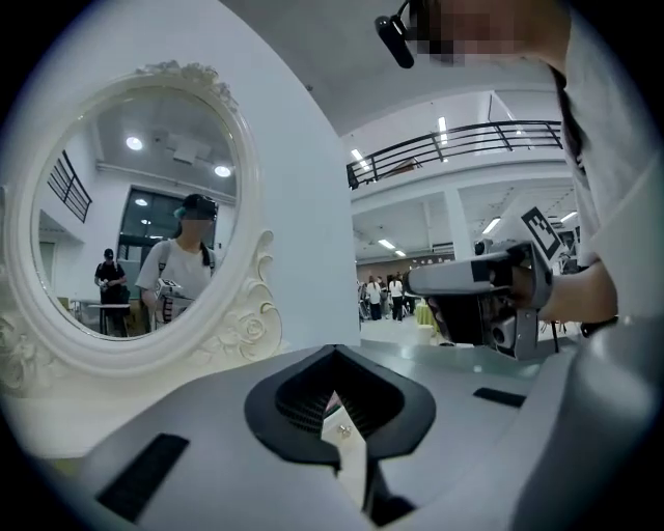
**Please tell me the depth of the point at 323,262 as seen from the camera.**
0.62 m.

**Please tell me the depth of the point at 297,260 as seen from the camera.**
0.49 m.

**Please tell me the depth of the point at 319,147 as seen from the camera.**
0.69 m.

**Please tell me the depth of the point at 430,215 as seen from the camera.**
3.06 m.

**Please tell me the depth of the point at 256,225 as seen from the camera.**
0.34 m.

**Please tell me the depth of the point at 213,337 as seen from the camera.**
0.24 m.

